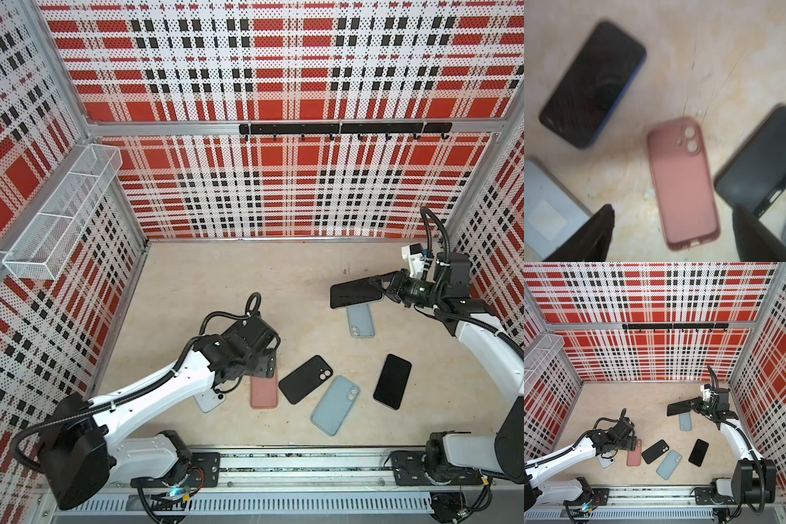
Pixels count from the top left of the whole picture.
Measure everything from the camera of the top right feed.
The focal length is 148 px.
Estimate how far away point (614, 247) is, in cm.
19.0
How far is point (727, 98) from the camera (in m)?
0.20
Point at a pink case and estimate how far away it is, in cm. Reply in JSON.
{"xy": [682, 181], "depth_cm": 19.7}
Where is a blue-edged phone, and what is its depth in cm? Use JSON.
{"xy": [591, 86], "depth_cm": 18.3}
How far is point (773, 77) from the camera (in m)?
0.21
